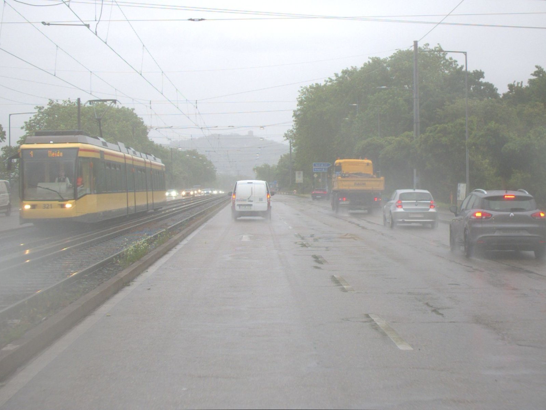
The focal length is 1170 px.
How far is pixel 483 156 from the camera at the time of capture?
66.8 meters

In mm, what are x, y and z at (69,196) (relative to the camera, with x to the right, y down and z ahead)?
(-7012, -292, 40251)

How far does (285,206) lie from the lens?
50307 millimetres

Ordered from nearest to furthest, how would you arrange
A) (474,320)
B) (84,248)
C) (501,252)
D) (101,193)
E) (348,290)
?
(474,320) < (348,290) < (501,252) < (84,248) < (101,193)

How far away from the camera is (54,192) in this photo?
132 ft

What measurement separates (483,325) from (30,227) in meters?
31.4

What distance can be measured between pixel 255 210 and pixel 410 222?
34.3 feet

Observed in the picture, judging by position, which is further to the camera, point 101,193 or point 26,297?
point 101,193

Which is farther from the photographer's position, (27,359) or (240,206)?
(240,206)

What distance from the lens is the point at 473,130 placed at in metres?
65.5

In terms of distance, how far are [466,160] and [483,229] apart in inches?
1716

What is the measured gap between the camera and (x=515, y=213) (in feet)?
77.6

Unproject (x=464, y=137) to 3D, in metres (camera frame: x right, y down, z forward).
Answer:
(10.76, -3.74, 65.65)

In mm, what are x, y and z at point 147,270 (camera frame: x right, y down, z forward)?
(-2099, 1091, 19598)

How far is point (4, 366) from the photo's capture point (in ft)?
30.0

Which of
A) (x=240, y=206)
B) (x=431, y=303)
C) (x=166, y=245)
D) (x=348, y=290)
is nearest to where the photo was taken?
(x=431, y=303)

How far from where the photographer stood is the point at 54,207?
1573 inches

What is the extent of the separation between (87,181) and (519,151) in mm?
21210

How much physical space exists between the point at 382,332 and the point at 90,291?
5.55 meters

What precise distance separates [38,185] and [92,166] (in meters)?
2.05

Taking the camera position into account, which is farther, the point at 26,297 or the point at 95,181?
the point at 95,181

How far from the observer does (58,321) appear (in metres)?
12.4

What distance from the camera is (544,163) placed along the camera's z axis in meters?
53.9
